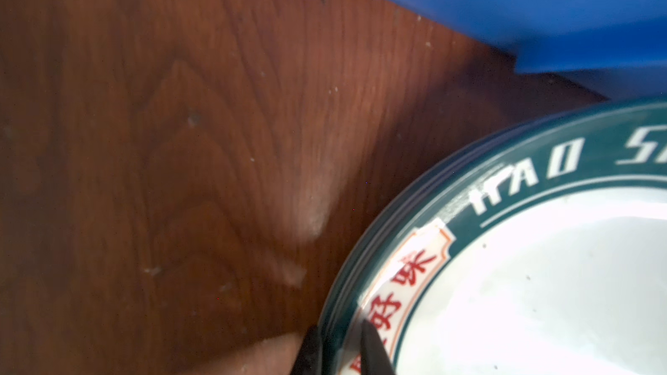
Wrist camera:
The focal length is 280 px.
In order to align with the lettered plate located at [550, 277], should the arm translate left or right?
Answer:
To bring the tool in line with the lettered plate located at [550, 277], nudge it right.
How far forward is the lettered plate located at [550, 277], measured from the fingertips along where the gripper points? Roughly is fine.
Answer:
In the pointing direction, the distance still to close between the jaws and the lettered plate located at [550, 277] is 0.01 m.
